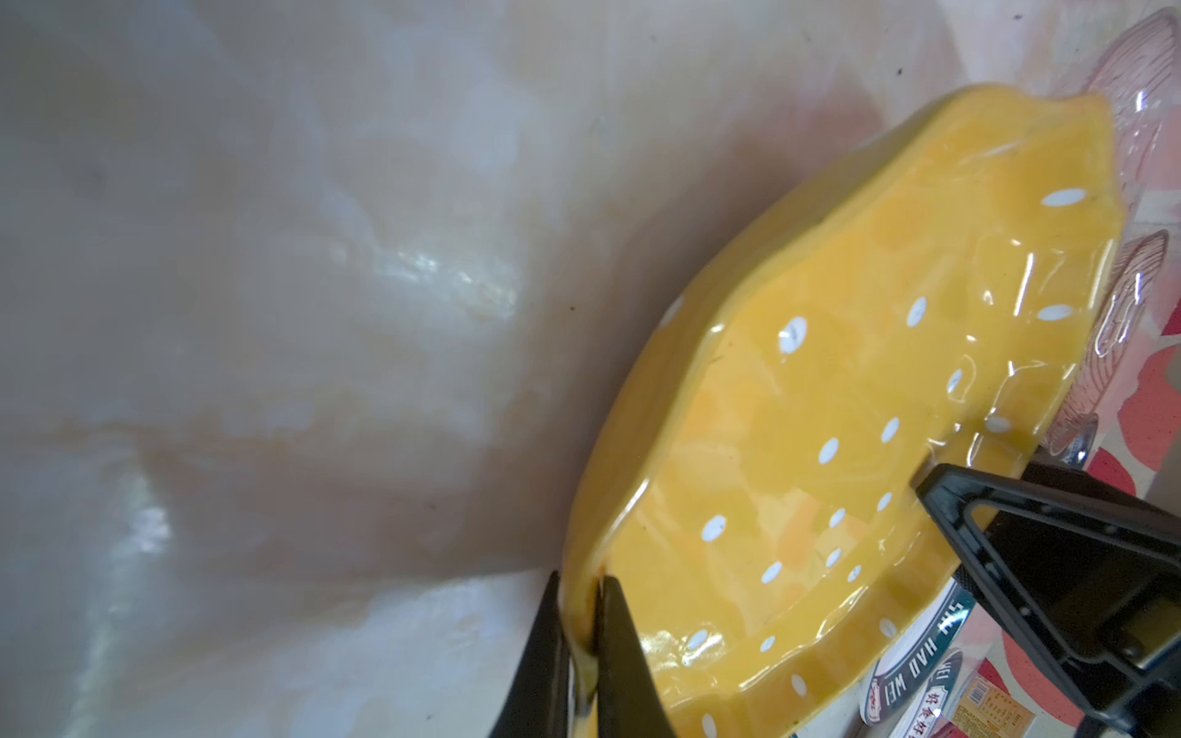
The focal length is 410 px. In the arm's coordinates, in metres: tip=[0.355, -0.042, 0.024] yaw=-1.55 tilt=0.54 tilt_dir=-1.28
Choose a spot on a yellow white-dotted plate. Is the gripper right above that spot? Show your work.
Yellow white-dotted plate: pixel (875, 336)
Spot straight below the gripper: (551, 560)
Error right in the picture: about 0.098 m
Error up in the picture: about 0.046 m
Picture right, in the arm's axes = (cos(yaw), sin(yaw)) = (cos(-1.55), sin(-1.55)) = (0.021, -1.000)
Picture up, in the arm's axes = (-sin(yaw), cos(yaw)) = (1.000, 0.021)
Move = error right * picture right + error up * picture up = 0.098 * (0.021, -1.000) + 0.046 * (1.000, 0.021) = (0.048, -0.097) m
Goal = tip + move = (0.355, -0.042) + (0.048, -0.097) = (0.403, -0.139) m
Length of the move = sqrt(0.048^2 + (-0.097)^2) = 0.108 m
Lined up (within 0.02 m)? 0.108 >= 0.02, so no
